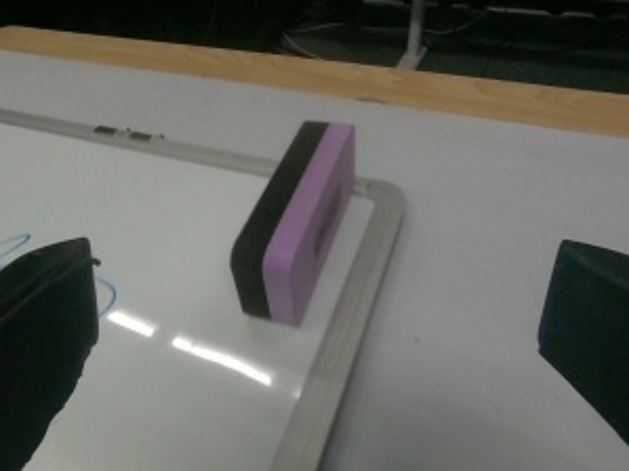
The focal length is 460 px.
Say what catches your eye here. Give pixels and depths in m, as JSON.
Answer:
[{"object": "eraser", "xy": [299, 219], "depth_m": 0.206}]

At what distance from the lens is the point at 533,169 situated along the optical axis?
0.311 m

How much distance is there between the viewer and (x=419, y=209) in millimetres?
286

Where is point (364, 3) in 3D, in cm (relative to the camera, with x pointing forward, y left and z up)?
(186.7, -20.1, 94.4)

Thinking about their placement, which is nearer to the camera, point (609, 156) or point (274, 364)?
point (274, 364)

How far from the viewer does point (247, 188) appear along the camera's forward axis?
295 millimetres

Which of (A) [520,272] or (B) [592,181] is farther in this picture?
(B) [592,181]

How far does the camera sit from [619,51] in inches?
63.89

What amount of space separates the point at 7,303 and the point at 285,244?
141 millimetres

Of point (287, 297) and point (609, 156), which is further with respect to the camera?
point (609, 156)

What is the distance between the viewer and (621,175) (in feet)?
0.998

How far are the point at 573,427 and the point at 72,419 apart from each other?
0.703ft

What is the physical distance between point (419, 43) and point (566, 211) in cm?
153.7

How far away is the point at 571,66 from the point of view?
1572 mm

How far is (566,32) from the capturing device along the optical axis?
173.1 cm

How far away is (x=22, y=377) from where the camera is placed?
0.198 feet

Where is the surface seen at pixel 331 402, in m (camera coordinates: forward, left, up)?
(0.199, -0.007, -0.072)

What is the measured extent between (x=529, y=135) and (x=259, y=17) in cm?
175.1
